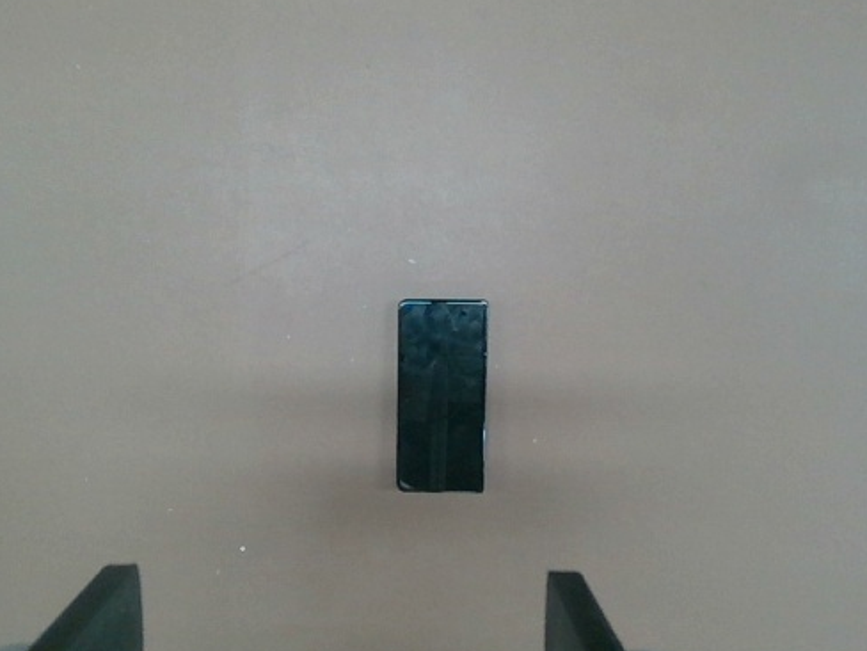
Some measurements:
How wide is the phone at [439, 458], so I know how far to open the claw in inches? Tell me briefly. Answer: I'd say 2.7 inches.
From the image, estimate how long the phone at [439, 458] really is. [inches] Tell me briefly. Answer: I'd say 6.1 inches.
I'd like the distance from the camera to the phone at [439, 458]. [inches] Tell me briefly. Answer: It's about 21.9 inches away.
